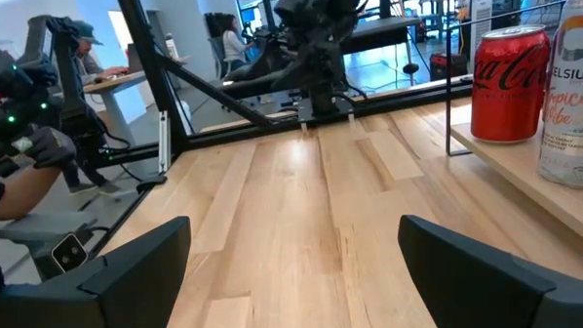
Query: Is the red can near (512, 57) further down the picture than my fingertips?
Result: no
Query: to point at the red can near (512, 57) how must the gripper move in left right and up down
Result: 241 millimetres right, 53 millimetres up
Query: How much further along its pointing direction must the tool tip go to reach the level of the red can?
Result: 249 millimetres
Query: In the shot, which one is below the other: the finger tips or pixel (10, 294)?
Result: pixel (10, 294)
